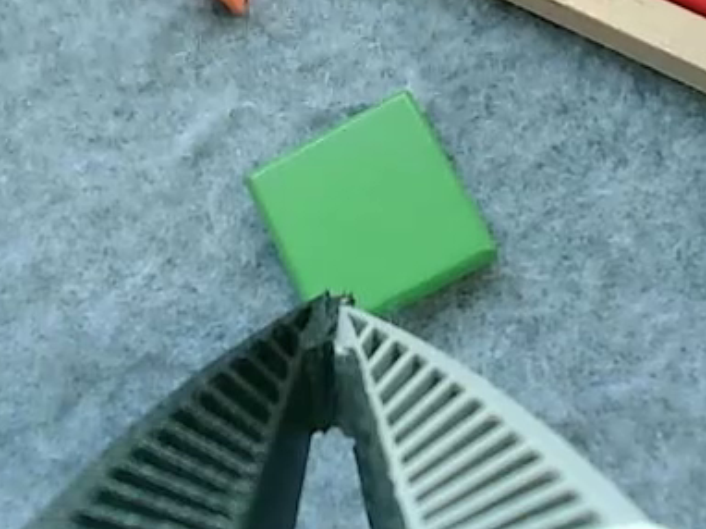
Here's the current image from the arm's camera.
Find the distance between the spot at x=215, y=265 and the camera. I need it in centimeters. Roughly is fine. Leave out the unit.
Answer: 16
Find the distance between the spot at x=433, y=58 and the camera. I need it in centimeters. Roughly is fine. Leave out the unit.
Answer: 16
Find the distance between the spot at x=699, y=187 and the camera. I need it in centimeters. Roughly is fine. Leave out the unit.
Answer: 15
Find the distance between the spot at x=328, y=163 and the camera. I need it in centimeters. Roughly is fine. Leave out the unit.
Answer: 15
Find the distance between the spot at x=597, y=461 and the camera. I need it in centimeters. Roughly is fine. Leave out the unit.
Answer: 14
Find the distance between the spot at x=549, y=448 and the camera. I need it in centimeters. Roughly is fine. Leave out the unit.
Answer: 9
